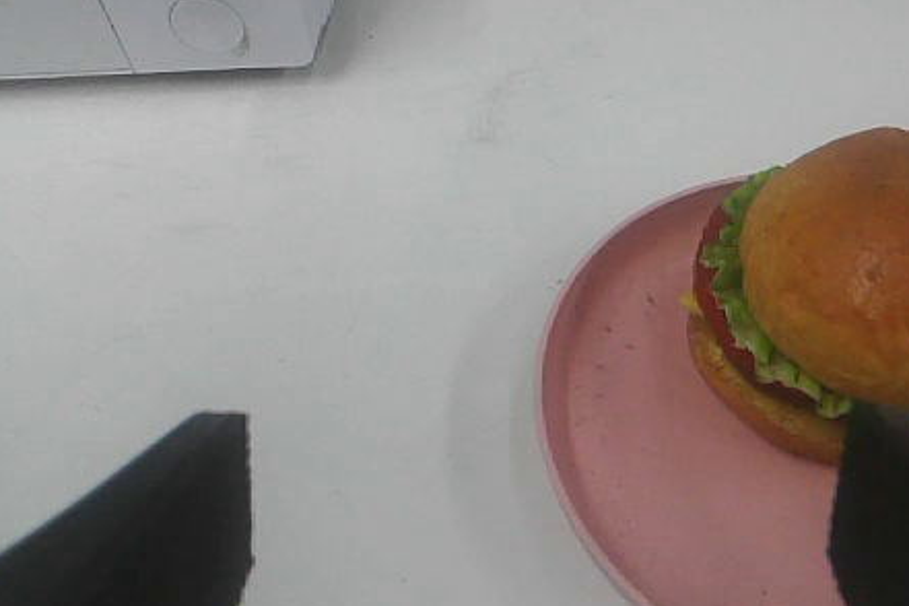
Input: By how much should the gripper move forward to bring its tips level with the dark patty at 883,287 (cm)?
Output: 18.3cm
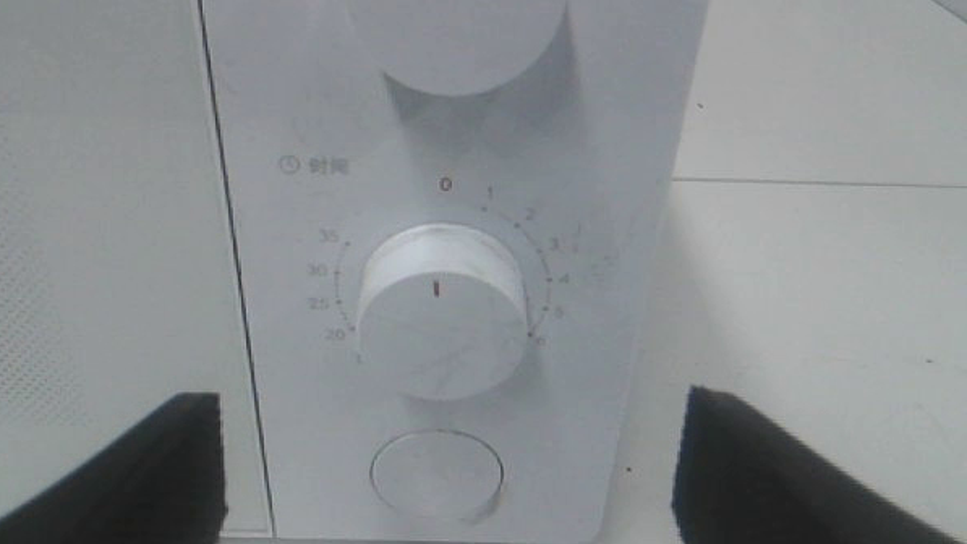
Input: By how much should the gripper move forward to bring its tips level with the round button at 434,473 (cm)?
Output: 8.5cm
